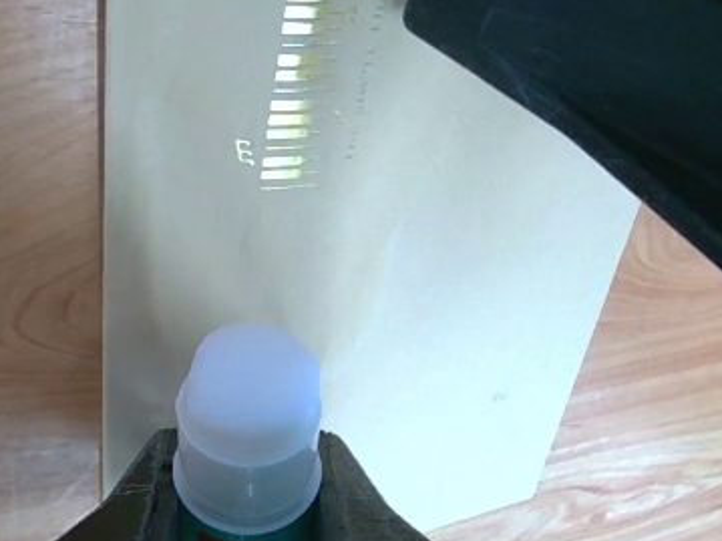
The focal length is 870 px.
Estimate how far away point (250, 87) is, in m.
0.121
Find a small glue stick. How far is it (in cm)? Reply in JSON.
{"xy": [248, 405], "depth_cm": 9.9}
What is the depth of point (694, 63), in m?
0.095
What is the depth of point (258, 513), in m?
0.107
